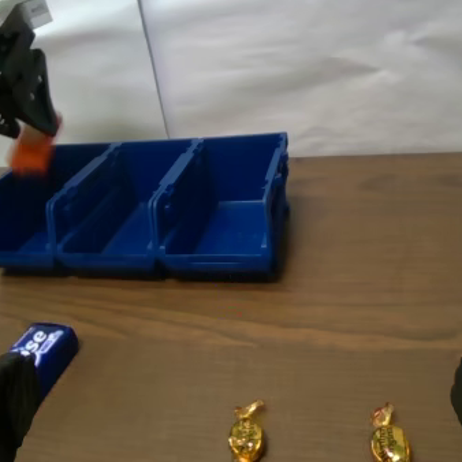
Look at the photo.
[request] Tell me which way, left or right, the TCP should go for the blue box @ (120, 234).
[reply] From what I can see, left.
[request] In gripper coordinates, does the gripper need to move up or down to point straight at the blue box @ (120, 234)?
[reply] Move down.
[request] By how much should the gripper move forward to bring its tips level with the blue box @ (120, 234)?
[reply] About 0.344 m along the axis.
